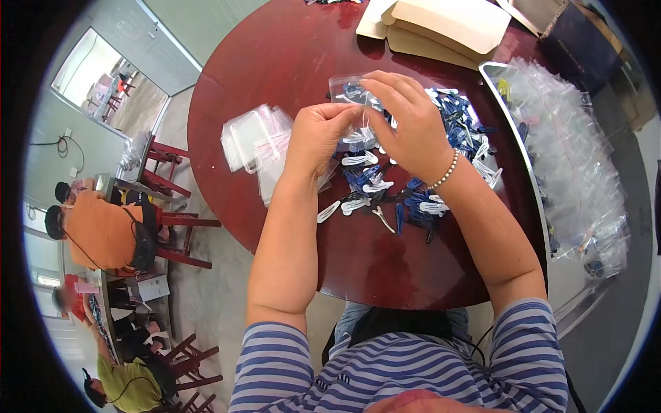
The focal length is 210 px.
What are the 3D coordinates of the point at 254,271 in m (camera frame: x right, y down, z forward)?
(-0.125, 0.086, 0.255)

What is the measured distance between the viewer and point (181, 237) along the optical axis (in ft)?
4.716

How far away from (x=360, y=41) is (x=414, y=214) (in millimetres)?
452

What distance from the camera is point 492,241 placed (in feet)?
0.695

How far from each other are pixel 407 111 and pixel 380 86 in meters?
0.042

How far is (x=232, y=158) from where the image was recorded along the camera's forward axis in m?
0.364

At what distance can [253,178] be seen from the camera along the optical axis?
36.2cm

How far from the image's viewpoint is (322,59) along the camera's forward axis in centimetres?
40.7

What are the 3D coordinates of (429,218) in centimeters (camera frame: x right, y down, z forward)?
(12.2, 1.8, 30.6)

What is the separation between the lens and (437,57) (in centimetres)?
36.7

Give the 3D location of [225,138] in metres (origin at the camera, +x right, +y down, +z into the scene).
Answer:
(-0.258, -0.144, 0.374)

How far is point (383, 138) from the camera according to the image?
0.744 ft

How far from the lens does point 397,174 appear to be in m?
0.325

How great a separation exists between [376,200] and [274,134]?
0.755ft

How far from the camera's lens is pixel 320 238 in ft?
1.090

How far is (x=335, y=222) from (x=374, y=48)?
43.1 cm
